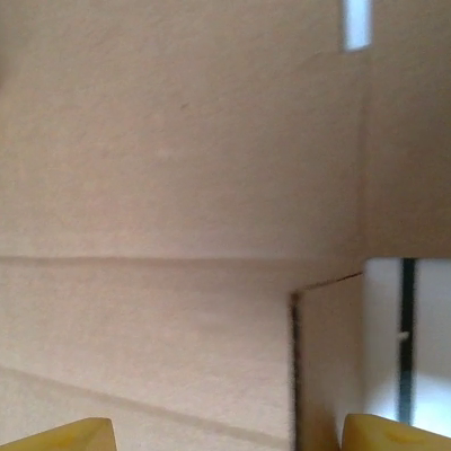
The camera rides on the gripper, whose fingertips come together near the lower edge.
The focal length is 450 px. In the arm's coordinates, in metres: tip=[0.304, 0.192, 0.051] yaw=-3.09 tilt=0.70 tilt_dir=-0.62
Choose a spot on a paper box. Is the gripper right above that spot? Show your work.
Paper box: pixel (141, 169)
Going straight down, the gripper lands at: (303, 390)
Offset right in the image: about -0.056 m
Offset up in the image: about 0.068 m
Image right, in the arm's axes = (cos(yaw), sin(yaw)) = (cos(-3.09), sin(-3.09)) = (-0.999, -0.052)
Image up, in the arm's axes = (-sin(yaw), cos(yaw)) = (0.052, -0.999)
Move = offset right * image right + offset up * image up = -0.056 * (-0.999, -0.052) + 0.068 * (0.052, -0.999) = (0.059, -0.065) m
Target = tip + move = (0.304, 0.192) + (0.059, -0.065) = (0.363, 0.127) m
Distance to move = sqrt(0.059^2 + (-0.065)^2) = 0.088 m
Lined up (within 0.02 m)? 0.088 >= 0.02, so no
